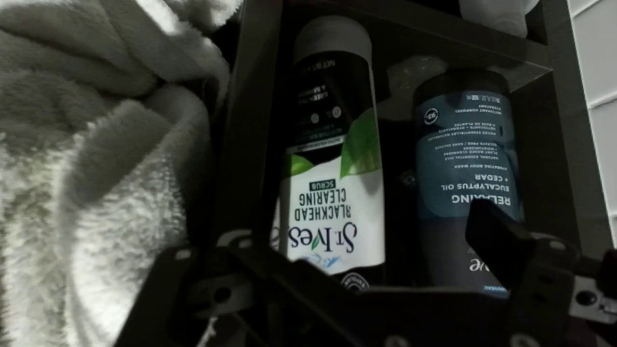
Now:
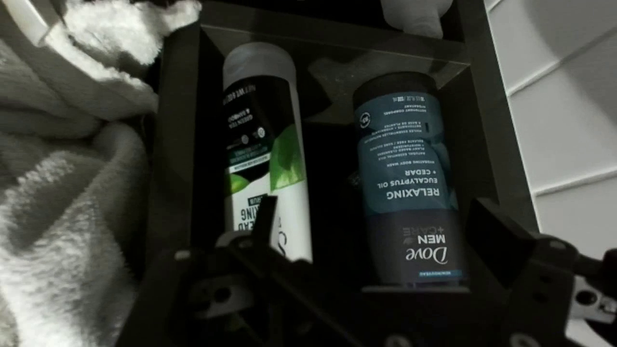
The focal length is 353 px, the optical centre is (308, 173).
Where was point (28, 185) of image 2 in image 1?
[97, 132]
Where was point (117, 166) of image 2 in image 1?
[188, 126]
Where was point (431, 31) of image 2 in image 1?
[515, 28]
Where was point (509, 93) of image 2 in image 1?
[591, 106]
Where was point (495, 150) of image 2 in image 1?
[572, 163]
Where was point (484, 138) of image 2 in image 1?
[561, 150]
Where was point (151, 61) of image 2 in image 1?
[222, 23]
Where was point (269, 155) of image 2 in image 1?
[342, 138]
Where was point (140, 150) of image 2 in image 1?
[206, 114]
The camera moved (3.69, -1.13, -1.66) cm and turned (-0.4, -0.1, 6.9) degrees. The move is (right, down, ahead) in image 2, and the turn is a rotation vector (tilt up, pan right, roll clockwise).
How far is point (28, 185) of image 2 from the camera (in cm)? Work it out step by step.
Match in image 1: (97, 132)
Lens distortion: small
With the camera's turn undone = (97, 132) rotated by (0.4, 0.1, -6.9) degrees = (94, 155)
Disparity in x = 94 - 28 = 66 px
Pixels from centre = 94 - 308 = -214 px
Depth = (focal length * move right - pixels from centre * move ahead) / disparity = (353 * 3.69 - (-214) * (-1.66)) / 66 = (1302.57 - 355.24) / 66 = 947.33 / 66 = 14.4 cm
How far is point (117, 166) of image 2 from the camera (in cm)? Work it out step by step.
Match in image 1: (188, 126)
Lens distortion: small
With the camera's turn undone = (188, 126) rotated by (0.4, 0.1, -6.9) degrees = (184, 138)
Disparity in x = 184 - 117 = 67 px
Pixels from centre = 184 - 308 = -124 px
Depth = (focal length * move right - pixels from centre * move ahead) / disparity = (353 * 3.69 - (-124) * (-1.66)) / 67 = (1302.57 - 205.84) / 67 = 1096.73 / 67 = 16.4 cm
